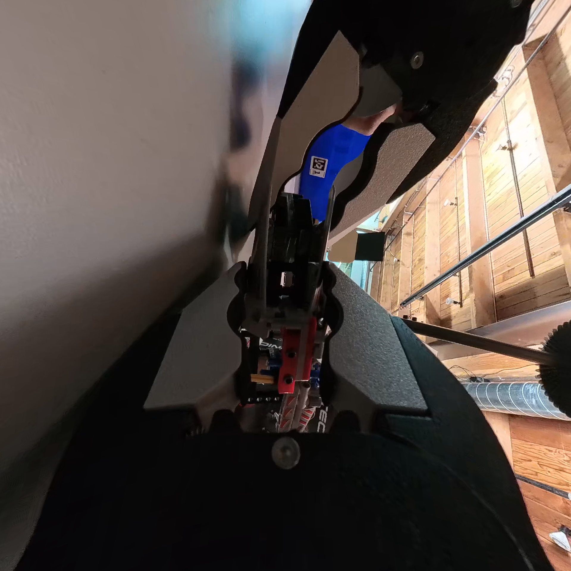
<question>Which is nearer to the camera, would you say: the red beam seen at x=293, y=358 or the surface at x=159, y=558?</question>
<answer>the surface at x=159, y=558</answer>
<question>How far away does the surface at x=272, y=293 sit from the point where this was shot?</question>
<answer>0.139 meters</answer>
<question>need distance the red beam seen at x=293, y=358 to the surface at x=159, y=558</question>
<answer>0.097 meters</answer>
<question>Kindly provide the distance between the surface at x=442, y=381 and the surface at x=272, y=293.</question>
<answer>0.091 meters</answer>
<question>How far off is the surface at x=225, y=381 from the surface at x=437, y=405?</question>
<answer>0.057 meters</answer>
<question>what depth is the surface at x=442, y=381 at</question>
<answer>0.068 meters</answer>
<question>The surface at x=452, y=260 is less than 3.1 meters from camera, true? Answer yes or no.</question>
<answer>no</answer>
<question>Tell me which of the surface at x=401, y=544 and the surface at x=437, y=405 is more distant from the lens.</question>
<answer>the surface at x=437, y=405</answer>
